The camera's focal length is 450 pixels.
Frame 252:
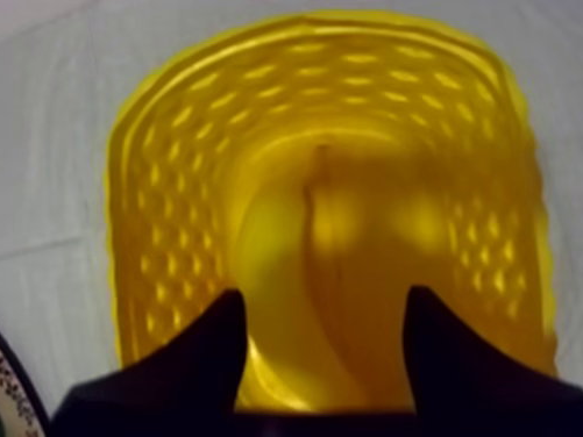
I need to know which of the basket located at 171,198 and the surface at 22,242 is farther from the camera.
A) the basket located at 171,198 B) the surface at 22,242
B
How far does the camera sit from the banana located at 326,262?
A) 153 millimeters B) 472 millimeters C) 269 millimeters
C
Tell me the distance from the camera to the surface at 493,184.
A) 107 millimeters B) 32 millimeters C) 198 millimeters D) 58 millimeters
C
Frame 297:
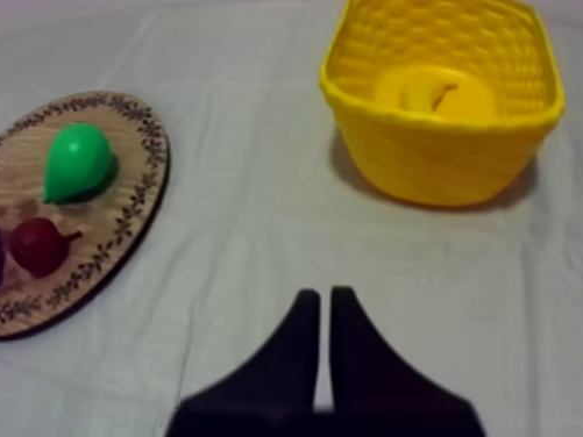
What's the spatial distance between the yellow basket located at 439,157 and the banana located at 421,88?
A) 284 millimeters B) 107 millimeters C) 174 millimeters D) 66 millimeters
C
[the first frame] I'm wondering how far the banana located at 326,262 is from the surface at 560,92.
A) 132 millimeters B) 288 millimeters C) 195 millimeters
C
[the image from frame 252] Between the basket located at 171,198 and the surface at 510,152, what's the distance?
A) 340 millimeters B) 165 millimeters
B
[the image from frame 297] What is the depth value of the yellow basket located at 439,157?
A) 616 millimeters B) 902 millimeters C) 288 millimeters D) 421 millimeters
C
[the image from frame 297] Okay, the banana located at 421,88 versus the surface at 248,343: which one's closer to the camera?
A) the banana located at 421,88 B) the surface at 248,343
B
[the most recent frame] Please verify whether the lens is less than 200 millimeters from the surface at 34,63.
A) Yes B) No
B
